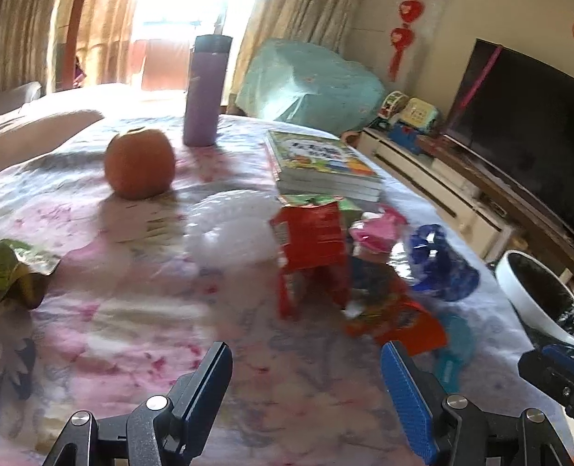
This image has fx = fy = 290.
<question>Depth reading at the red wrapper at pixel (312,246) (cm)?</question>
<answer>I'd say 21.1 cm.</answer>
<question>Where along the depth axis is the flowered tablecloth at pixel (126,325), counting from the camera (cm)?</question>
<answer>Its depth is about 19.8 cm.</answer>
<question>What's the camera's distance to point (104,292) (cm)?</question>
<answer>Roughly 21.9 cm from the viewpoint.</answer>
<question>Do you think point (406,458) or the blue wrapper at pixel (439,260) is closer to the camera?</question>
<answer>Pretty sure it's point (406,458).</answer>
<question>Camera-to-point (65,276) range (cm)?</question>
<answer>Roughly 21.9 cm from the viewpoint.</answer>
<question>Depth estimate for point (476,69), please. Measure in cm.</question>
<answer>Somewhere near 120.1 cm.</answer>
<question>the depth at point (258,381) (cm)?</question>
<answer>Looks like 18.4 cm.</answer>
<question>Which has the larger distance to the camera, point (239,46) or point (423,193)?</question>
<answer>I'd go with point (239,46).</answer>
